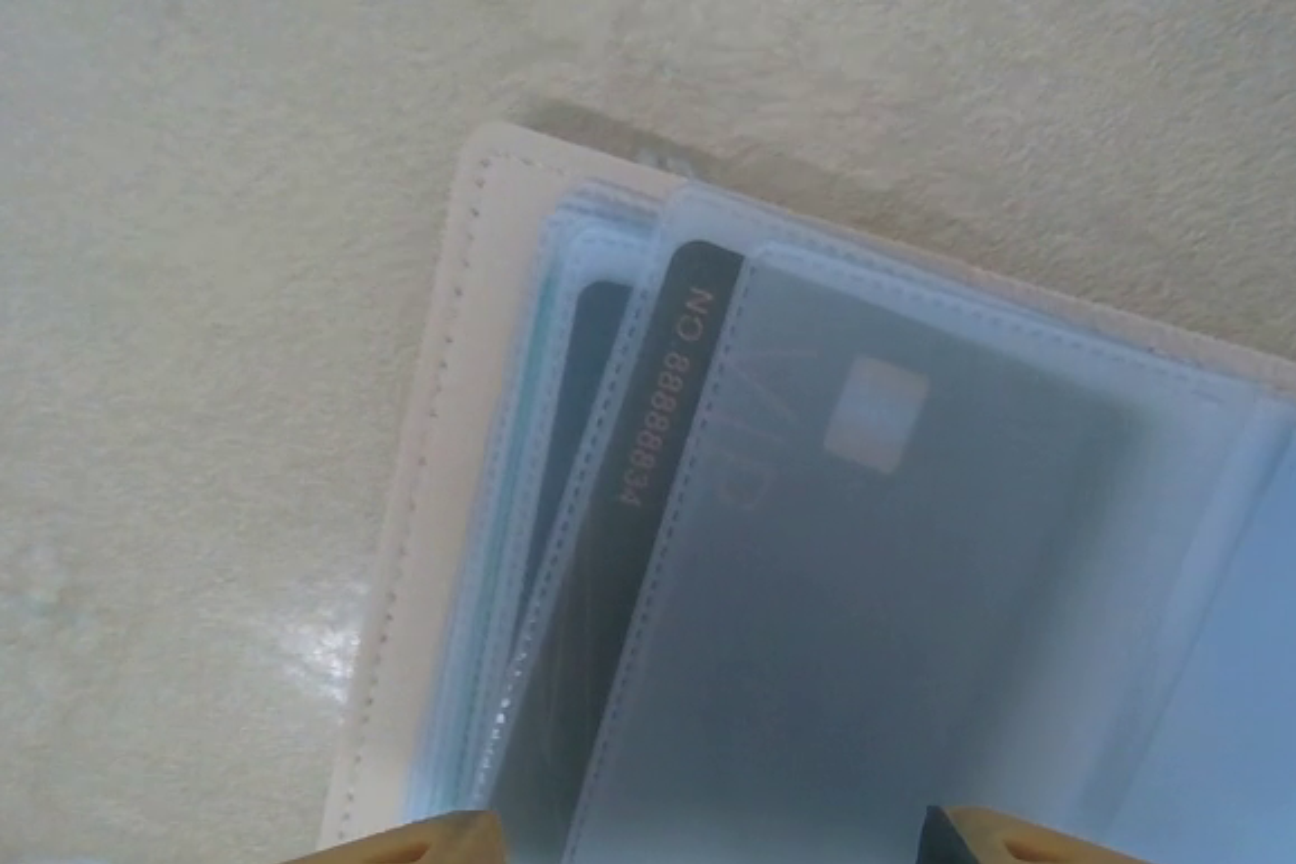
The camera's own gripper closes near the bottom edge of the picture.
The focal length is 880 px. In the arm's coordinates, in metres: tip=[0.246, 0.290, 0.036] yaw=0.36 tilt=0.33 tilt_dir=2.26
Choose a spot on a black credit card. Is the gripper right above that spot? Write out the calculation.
Black credit card: pixel (578, 643)
Going straight down, the gripper lands at: (731, 787)
Gap right in the picture ≈ -0.019 m
Gap up in the picture ≈ 0.018 m
Picture right, in the arm's axes = (cos(yaw), sin(yaw)) = (cos(0.36), sin(0.36)) = (0.936, 0.352)
Picture up, in the arm's axes = (-sin(yaw), cos(yaw)) = (-0.352, 0.936)
Move = gap right · picture right + gap up · picture up = -0.019 · (0.936, 0.352) + 0.018 · (-0.352, 0.936) = (-0.024, 0.010) m
New position = tip + move = (0.246, 0.290) + (-0.024, 0.010) = (0.222, 0.300) m
Length of the move = √((-0.024)² + 0.010²) = 0.026 m
Lined up (within 0.02 m)? 0.026 ≥ 0.02, so no
